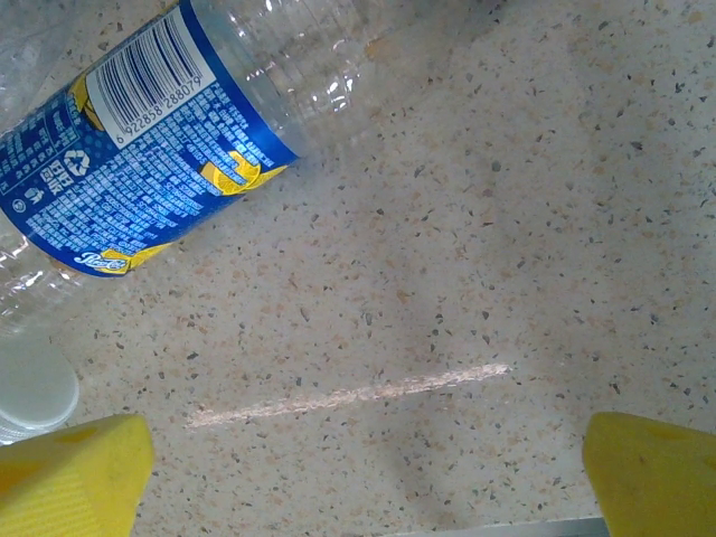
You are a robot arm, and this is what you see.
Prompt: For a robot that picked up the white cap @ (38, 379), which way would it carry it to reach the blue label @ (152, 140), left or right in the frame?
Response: right

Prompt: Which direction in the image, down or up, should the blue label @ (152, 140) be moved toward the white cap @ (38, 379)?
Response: down

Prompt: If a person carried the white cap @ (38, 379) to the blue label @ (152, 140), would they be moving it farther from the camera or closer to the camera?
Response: closer

